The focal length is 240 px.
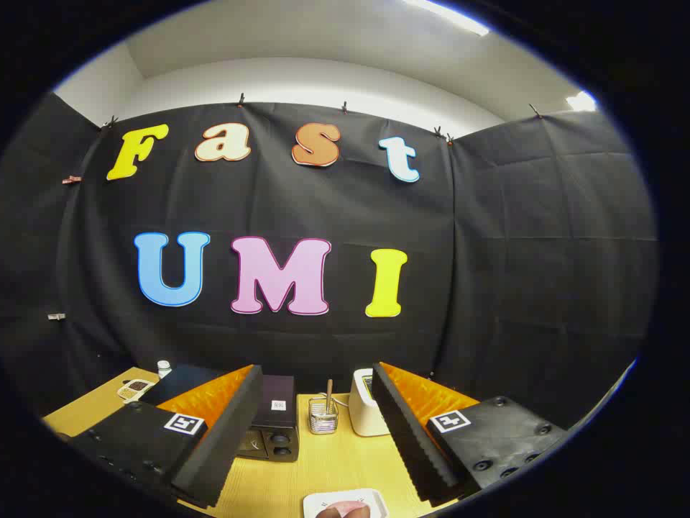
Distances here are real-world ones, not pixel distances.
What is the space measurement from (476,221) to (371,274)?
562 millimetres

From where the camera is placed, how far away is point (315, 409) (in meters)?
0.510

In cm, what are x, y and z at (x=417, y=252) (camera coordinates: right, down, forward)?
(30.4, -3.4, 94.8)

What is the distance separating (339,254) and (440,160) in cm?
79.1

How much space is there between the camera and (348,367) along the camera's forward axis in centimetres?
83.2

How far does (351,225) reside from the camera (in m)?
0.870

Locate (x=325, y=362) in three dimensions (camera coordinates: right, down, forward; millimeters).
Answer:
(-67, 446, 810)

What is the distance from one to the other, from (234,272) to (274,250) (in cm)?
16.6

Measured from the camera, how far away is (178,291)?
2.228 feet

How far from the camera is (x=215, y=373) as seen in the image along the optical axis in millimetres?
472

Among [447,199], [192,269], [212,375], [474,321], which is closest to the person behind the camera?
[212,375]

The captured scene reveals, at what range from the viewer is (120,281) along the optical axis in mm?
595

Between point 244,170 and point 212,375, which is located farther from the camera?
point 244,170

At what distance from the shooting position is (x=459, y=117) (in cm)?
115.8

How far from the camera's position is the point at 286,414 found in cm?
32.8

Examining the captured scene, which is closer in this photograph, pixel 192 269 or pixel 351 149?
pixel 192 269

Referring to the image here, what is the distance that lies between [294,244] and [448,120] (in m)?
1.297

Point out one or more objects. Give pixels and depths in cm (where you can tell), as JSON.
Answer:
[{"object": "white bottle", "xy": [164, 368], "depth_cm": 44.2}, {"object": "black toaster oven", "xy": [277, 424], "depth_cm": 29.3}, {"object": "white appliance", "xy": [365, 414], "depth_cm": 43.4}, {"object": "wooden table", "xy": [329, 460]}, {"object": "wire holder", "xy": [323, 417]}, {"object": "small tray", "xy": [136, 389]}]
